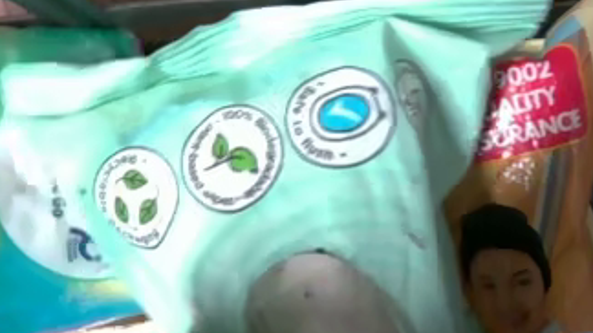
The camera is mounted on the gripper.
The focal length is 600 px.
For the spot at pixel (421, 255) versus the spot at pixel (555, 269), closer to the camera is the spot at pixel (421, 255).
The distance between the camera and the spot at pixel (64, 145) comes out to 9.9 cm.
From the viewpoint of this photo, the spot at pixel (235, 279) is 8.3 cm away.
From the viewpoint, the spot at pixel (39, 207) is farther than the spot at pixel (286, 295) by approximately 2.3 cm.
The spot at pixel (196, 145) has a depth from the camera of 8.6 cm.
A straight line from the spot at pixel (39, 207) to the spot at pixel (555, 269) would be 8.9 cm long.
